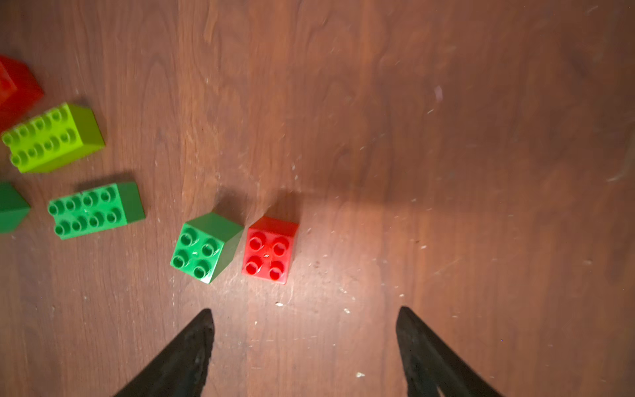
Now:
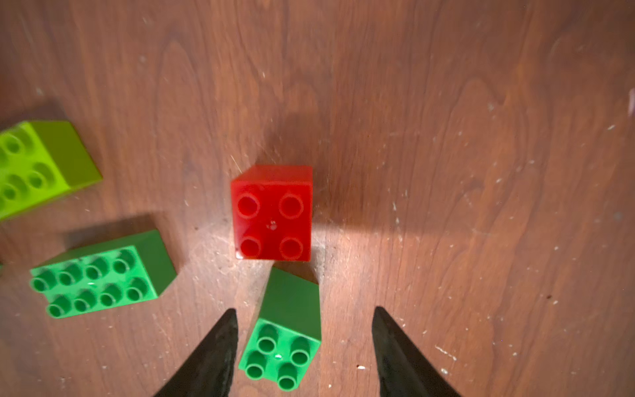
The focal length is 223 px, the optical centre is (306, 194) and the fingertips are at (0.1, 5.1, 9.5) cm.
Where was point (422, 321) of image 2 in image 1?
[323, 262]
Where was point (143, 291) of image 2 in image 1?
[118, 217]
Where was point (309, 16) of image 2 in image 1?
[233, 48]
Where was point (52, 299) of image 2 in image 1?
[58, 222]
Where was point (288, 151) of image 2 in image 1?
[221, 127]
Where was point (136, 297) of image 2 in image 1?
[112, 220]
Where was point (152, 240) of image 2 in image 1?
[131, 189]
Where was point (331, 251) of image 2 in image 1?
[251, 201]
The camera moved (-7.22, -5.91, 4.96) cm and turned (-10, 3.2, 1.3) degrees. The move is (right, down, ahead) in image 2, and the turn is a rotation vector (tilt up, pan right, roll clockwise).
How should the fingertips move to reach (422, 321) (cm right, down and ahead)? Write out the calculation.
In image 1: (323, 262)
Lens distortion: small
Without the rotation = (323, 262) rotated by (10, -3.2, -1.3) degrees = (311, 221)
Disparity in x = 311 - 422 = -111 px
Pixels from centre = 311 - 306 = 5 px
Depth = (focal length · move right - pixels from centre · move ahead) / disparity = (223 · (-7.22) - 5 · 4.96) / (-111) = (-1610.06 - 24.8) / (-111) = -1634.86 / (-111) = 14.7 cm
Right of the camera ≈ 7.7 cm
Down from the camera ≈ 7.8 cm
From the fingertips = (right, down, depth) - fingertips = (7.7, 7.8, 14.7) - (0.1, 5.1, 9.5) = (7.6, 2.7, 5.2) cm
Between the fingers? no
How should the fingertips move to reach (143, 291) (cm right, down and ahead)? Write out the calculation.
In image 1: (118, 217)
Lens distortion: small
Without the rotation = (118, 217) rotated by (10, -3.2, -1.3) degrees = (97, 183)
Disparity in y = 183 - 291 = -108 px
Pixels from centre = 183 - 194 = -11 px
Depth = (focal length · move down - pixels from centre · move ahead) / disparity = (223 · (-5.91) - (-11) · 4.96) / (-108) = (-1317.93 - (-54.56)) / (-108) = -1263.37 / (-108) = 11.7 cm
Right of the camera ≈ -8.5 cm
Down from the camera ≈ 4.8 cm
From the fingertips = (right, down, depth) - fingertips = (-8.5, 4.8, 11.7) - (0.1, 5.1, 9.5) = (-8.6, -0.3, 2.2) cm
Between the fingers? no
